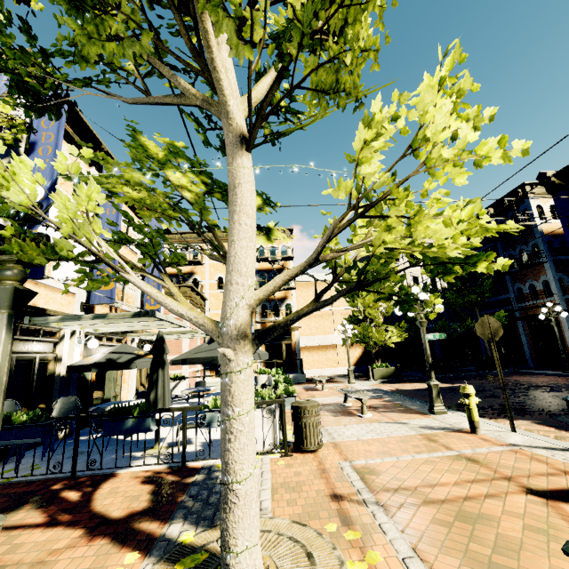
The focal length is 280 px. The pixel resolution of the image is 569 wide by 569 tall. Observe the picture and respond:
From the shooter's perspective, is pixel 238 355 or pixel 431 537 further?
pixel 431 537

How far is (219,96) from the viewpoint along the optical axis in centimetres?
262

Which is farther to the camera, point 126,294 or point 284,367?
point 284,367

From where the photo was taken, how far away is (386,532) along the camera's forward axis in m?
3.02

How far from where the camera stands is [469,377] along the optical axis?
666 inches

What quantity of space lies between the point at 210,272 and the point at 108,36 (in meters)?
20.9

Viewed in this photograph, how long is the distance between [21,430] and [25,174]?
542 cm

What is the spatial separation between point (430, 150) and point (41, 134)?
9.06m

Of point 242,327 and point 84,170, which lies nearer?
point 242,327

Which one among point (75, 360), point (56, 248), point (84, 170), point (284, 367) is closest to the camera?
point (56, 248)

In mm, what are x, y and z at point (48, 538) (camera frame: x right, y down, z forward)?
(-2818, 3030, 3396)

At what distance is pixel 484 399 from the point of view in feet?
33.6

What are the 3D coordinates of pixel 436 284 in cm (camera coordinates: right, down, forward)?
(1510, -4, 2817)

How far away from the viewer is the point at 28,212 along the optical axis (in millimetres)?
2307

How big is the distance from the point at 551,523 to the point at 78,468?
7408mm

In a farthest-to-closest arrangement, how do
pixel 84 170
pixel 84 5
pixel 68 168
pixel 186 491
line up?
1. pixel 84 170
2. pixel 186 491
3. pixel 84 5
4. pixel 68 168

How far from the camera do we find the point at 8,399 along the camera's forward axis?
20.5ft

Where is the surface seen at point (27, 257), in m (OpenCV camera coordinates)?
(-2.19, -0.23, 2.42)

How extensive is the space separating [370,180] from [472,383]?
52.5ft

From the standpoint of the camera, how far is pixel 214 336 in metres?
2.65

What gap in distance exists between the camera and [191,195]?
3.40 metres

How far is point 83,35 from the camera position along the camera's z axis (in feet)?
8.87

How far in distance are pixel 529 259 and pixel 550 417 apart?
15941 mm
